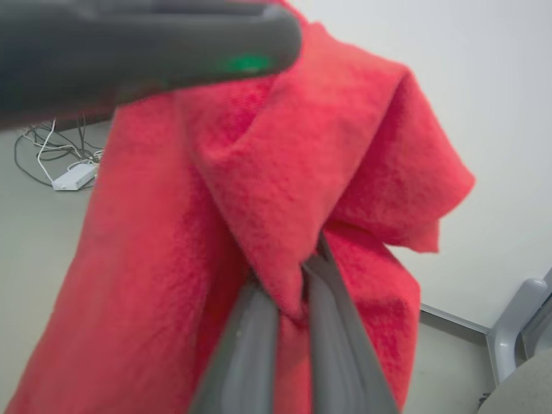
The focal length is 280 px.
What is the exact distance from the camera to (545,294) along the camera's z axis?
497 mm

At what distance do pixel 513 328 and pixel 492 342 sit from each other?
54 millimetres

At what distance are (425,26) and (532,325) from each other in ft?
2.07

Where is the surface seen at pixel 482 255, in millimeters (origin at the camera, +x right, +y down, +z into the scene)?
(409, 97, 523)

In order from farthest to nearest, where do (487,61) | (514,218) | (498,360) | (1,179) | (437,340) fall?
(1,179) → (437,340) → (498,360) → (514,218) → (487,61)

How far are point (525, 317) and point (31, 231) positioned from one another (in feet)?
4.27

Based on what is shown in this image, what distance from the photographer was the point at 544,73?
1.210 ft

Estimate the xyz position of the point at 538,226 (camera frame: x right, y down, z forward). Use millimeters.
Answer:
(465, 35, 454)

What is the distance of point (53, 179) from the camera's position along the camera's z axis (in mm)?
1118

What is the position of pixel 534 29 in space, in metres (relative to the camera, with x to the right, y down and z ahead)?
(0.367, -0.253, 0.354)

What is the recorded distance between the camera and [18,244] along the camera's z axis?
818 mm

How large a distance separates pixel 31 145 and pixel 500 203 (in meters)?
1.81

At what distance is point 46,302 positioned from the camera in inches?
26.05

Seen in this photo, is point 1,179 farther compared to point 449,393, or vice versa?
point 1,179

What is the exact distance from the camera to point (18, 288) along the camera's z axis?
2.258 ft

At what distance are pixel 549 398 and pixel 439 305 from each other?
1.168ft

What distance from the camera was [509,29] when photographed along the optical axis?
0.37 meters

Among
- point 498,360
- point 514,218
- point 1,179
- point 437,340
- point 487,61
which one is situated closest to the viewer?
point 487,61

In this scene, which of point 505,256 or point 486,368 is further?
point 486,368

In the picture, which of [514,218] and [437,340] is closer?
[514,218]

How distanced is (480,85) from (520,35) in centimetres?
8.1

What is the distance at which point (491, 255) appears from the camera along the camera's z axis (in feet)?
1.69

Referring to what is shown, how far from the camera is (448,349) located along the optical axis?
62.3 centimetres
